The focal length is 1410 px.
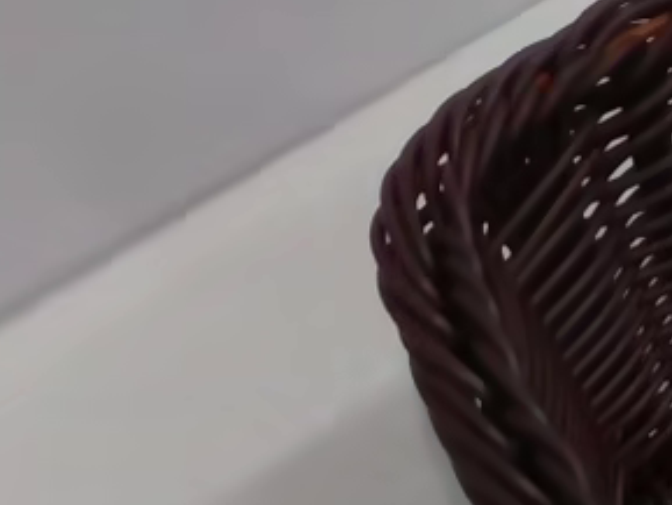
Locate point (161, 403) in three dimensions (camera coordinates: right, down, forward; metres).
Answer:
(-0.053, 0.047, 0.440)

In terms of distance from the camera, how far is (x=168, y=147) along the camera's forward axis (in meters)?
0.47

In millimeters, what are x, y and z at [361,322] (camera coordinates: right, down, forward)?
(8, 21, 435)

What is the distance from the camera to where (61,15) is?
1.380 ft

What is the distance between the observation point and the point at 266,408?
426 mm

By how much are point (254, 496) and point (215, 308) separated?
0.07 meters

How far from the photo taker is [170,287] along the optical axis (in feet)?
1.54

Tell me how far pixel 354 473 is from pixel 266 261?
3.55 inches

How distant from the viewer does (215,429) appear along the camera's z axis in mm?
428

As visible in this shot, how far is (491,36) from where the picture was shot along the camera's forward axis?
517mm

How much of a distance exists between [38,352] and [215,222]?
0.07 metres

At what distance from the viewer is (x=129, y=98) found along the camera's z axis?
1.483 ft

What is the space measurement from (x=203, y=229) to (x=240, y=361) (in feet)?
0.19

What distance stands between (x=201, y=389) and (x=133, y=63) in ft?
0.33

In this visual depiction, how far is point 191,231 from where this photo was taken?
0.48m

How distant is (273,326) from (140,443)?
0.175 feet

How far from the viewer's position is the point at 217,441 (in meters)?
0.42

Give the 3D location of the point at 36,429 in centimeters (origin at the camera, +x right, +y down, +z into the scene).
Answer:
(-9.2, 5.5, 45.0)
